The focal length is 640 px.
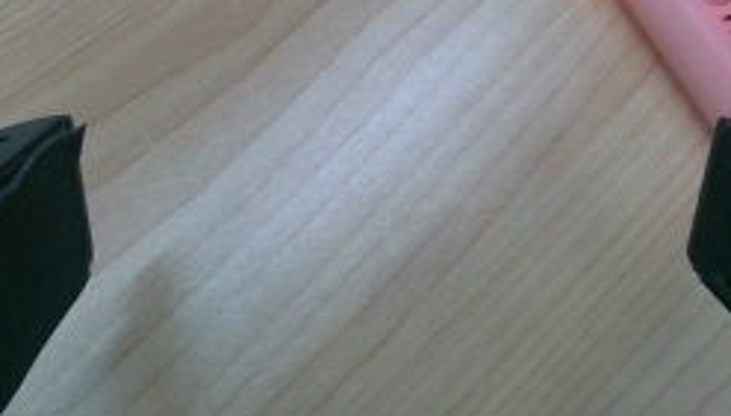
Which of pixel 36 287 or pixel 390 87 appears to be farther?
pixel 390 87

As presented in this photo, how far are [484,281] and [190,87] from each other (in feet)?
0.236

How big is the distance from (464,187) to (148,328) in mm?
66

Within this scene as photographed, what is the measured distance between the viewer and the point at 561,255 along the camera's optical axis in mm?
127

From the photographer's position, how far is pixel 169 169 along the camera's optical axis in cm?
12.6

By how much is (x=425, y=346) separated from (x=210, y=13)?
0.278 ft

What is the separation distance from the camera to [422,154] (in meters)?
0.132

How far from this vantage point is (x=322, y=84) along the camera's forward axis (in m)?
0.135

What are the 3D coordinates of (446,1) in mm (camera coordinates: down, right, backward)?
(-48, 19, -145)

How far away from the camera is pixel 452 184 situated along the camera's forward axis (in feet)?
0.427

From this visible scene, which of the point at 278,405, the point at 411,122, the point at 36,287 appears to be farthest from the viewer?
the point at 411,122

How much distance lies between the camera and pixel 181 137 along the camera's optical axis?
0.129 meters

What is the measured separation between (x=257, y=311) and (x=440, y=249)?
0.120 feet

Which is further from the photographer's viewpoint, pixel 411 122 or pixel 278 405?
pixel 411 122

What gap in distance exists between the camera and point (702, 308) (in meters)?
0.125

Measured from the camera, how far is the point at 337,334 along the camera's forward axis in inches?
4.66

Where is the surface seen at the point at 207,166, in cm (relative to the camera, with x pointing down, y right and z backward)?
(-0.8, -3.2, -12.7)
